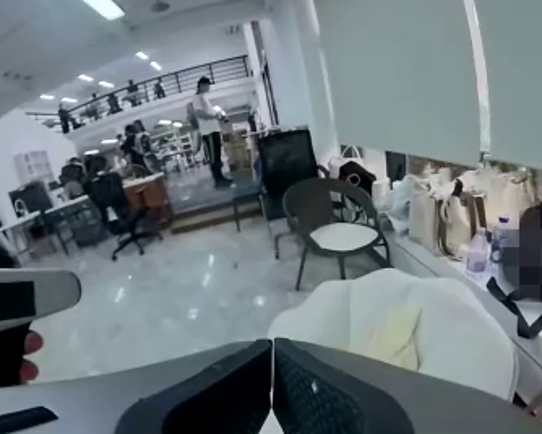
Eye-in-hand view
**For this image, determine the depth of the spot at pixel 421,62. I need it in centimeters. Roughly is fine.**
approximately 96 cm

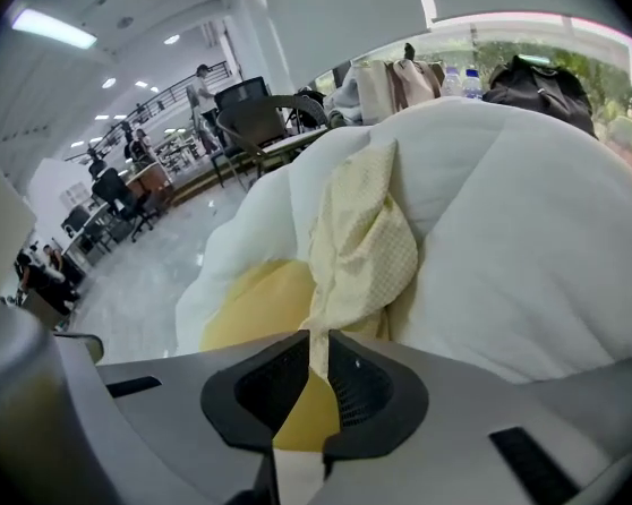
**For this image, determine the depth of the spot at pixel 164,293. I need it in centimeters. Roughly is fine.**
approximately 78 cm

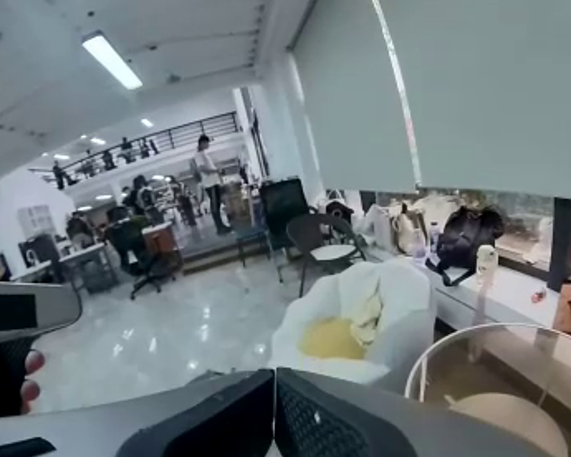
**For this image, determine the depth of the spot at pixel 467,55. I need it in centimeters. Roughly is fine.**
approximately 85 cm

